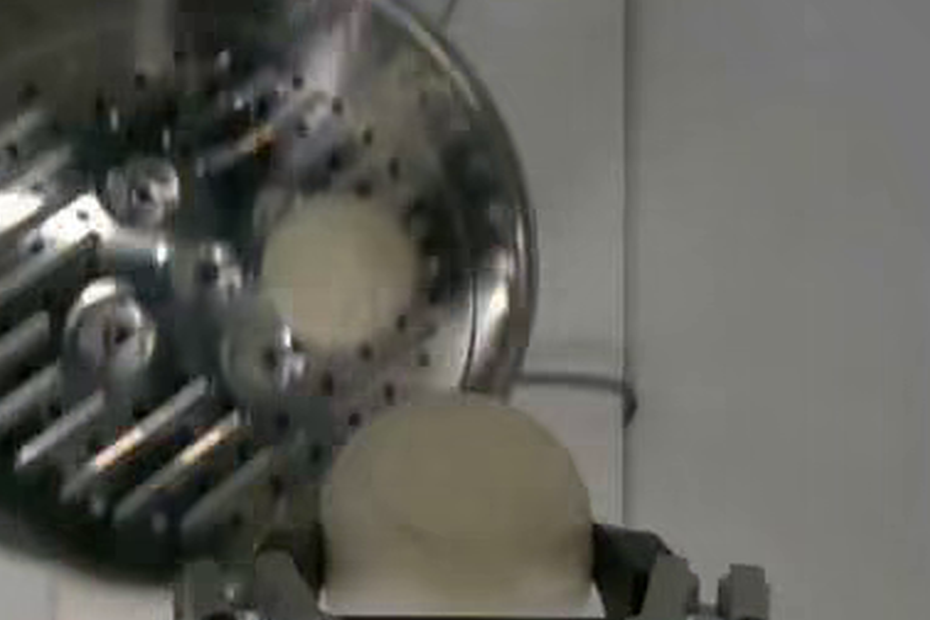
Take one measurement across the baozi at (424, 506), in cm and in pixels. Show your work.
Actual size ≈ 7.7 cm
Edges: (321, 506), (589, 506)
Size in the image = 589 - 321 = 268 px
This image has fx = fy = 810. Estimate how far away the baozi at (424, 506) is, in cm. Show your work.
Distance = focal length · actual size / size in the image = 810 · 7.7 / 268 = 23.3 cm
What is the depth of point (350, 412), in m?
0.409
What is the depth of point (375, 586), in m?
0.221
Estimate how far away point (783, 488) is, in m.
0.636
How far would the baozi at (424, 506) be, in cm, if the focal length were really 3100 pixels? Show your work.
Distance = focal length · actual size / size in the image = 3100 · 7.7 / 268 = 89.1 cm
